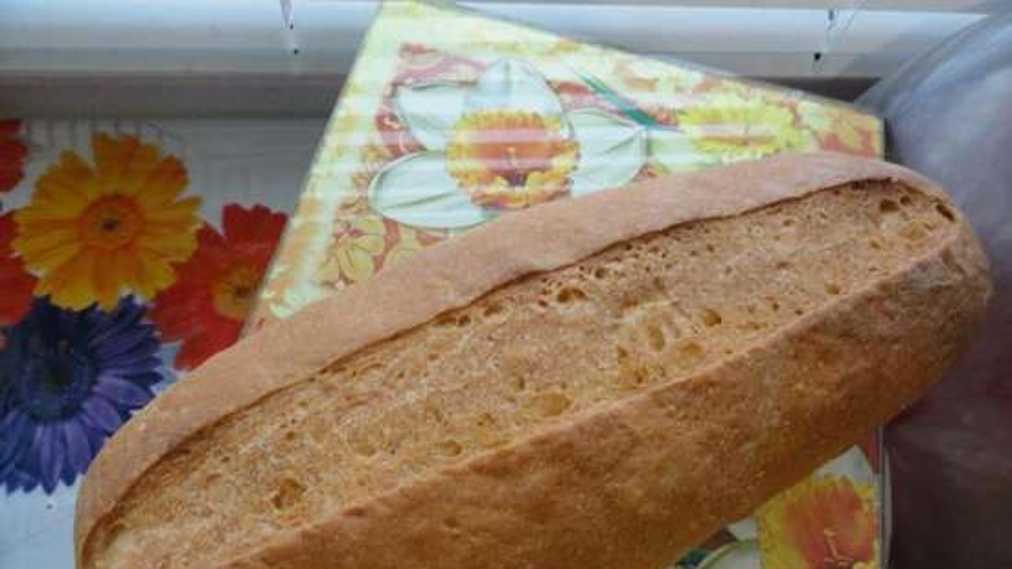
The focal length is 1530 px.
The golden brown crust at pixel x=473, y=280 has a depth from the camera of 44.8 centimetres.
The distance from the camera to the surface at x=885, y=330 is 46.1 centimetres.
In camera coordinates, the surface at x=655, y=245 has a depth of 45.9 centimetres.
Comparing how far the surface at x=611, y=312 and the surface at x=357, y=157 are from the camera, the farther is the surface at x=357, y=157.
The estimated distance from the golden brown crust at pixel x=473, y=280 to the surface at x=885, y=330 is 12.5 centimetres.
